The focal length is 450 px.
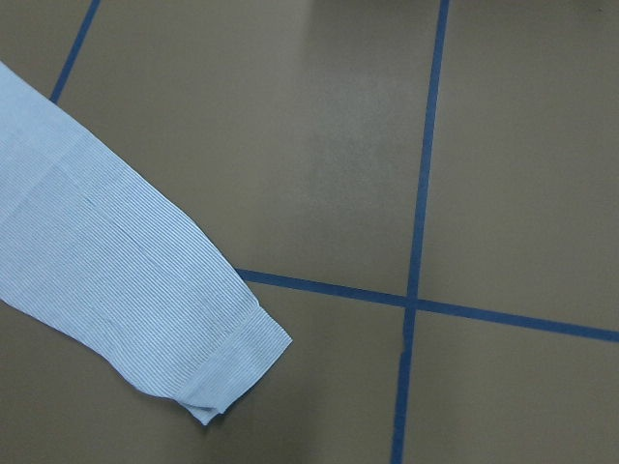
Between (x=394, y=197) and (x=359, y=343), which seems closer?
(x=359, y=343)

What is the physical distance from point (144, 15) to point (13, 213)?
0.860ft

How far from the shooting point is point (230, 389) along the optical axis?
0.378 m

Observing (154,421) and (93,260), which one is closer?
(154,421)

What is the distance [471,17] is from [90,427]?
568 millimetres

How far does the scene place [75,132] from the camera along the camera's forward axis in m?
0.465

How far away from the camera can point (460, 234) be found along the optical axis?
429 mm

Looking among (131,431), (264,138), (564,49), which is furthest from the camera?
(564,49)

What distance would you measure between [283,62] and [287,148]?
0.349 feet

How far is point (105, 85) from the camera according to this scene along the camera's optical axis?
48.3cm

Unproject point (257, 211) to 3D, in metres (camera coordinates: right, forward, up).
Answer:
(-0.052, 0.437, 0.019)

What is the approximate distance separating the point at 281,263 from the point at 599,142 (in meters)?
0.349

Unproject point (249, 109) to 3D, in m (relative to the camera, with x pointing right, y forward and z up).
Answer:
(-0.065, 0.473, 0.128)

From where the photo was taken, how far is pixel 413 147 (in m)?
0.458

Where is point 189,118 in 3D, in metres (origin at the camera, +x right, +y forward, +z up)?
(-0.128, 0.470, 0.118)

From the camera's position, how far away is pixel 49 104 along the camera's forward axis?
0.476 metres

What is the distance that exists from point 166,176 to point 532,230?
14.27 inches

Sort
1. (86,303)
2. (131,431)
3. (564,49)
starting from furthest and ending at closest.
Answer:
(564,49), (86,303), (131,431)

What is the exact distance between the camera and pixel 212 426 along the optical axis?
378 millimetres

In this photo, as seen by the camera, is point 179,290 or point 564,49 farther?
point 564,49

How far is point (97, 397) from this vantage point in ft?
1.259

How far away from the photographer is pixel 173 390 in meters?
0.378

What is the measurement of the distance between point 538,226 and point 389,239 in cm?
14.5
